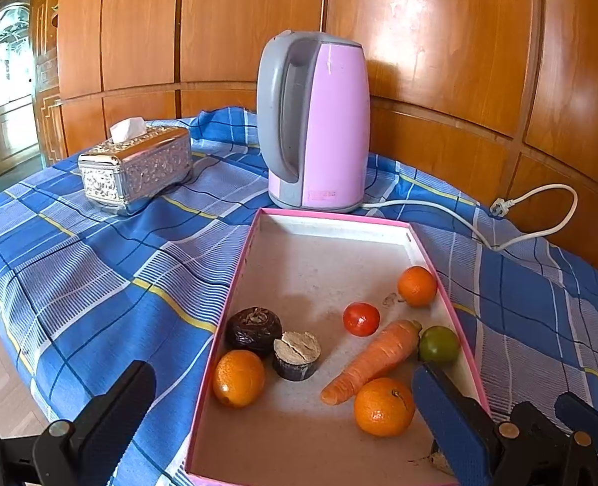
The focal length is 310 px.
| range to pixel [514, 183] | 18 in |
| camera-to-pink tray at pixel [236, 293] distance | 10 in |
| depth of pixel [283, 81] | 11 in |
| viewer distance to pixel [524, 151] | 17 in |
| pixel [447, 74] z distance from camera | 17 in |
